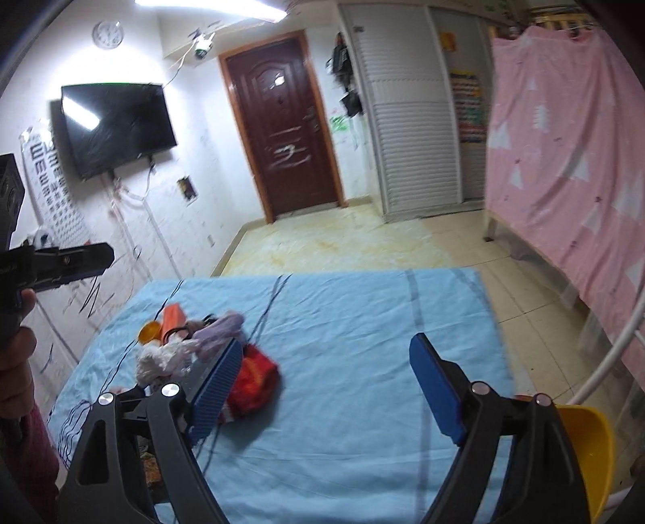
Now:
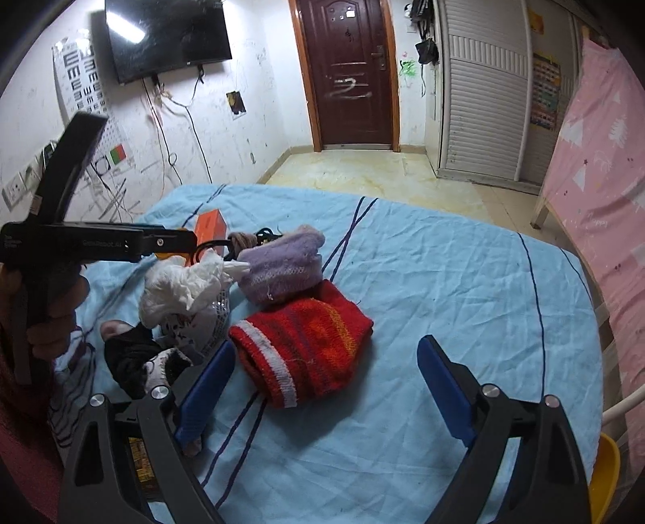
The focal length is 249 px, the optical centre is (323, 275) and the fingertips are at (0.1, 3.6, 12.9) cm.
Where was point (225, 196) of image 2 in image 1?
[182, 291]
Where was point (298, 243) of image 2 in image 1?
[225, 322]
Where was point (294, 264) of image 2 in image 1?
[225, 337]
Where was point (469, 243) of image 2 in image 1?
[358, 293]
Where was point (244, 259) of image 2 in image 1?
[196, 337]
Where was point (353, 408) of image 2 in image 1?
[271, 420]
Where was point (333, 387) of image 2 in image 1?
[251, 406]
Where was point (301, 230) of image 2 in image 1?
[227, 314]
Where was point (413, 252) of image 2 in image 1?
[313, 312]
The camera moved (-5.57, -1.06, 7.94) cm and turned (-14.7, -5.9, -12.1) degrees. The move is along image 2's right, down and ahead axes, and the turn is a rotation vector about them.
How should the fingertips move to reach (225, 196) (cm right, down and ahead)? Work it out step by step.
In image 1: (182, 291)
Lens distortion: too large to triangulate
Depth ≈ 29.4 cm
Right of the camera ≈ -12.8 cm
Down from the camera ≈ -10.3 cm
Offset = (right, down, depth) − fingertips = (-12.8, -10.3, 29.4) − (0.1, 3.6, 12.9) = (-12.9, -13.9, 16.5) cm
Is that point where the fingertips would close? no
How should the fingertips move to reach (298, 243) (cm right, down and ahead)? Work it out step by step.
In image 1: (225, 322)
Lens distortion: too large to triangulate
Depth ≈ 15.5 cm
Right of the camera = (x − centre x) × depth / focal length = (298 − 323) × 15.5 / 249 = -1.6 cm
Down from the camera = (y − centre y) × depth / focal length = (243 − 275) × 15.5 / 249 = -2.0 cm
Offset = (right, down, depth) − fingertips = (-1.6, -2.0, 15.5) − (0.1, 3.6, 12.9) = (-1.7, -5.6, 2.6) cm
Is that point where the fingertips would close? no
